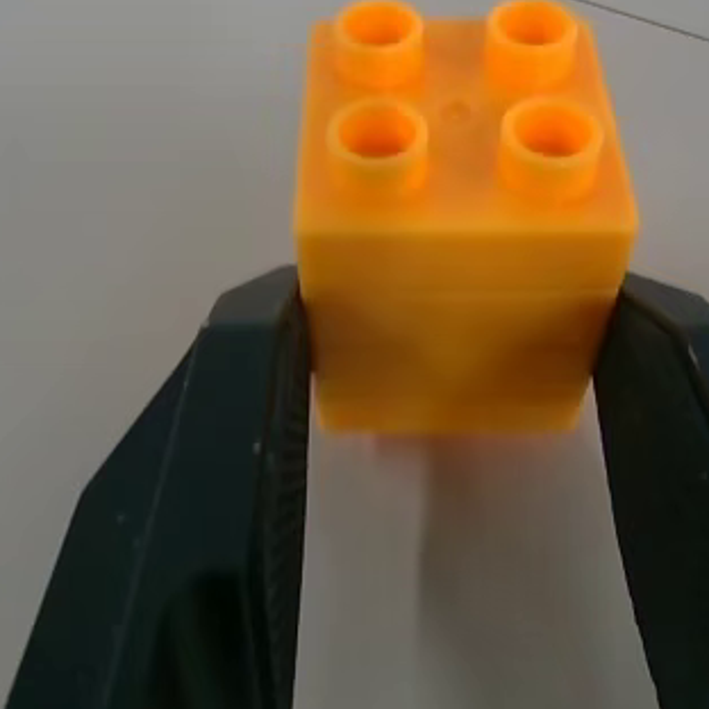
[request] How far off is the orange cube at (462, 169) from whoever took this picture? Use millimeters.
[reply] 85 millimeters
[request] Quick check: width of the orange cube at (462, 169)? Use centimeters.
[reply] 3.0 centimeters
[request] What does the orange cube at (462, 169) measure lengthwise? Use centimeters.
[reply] 4.5 centimeters
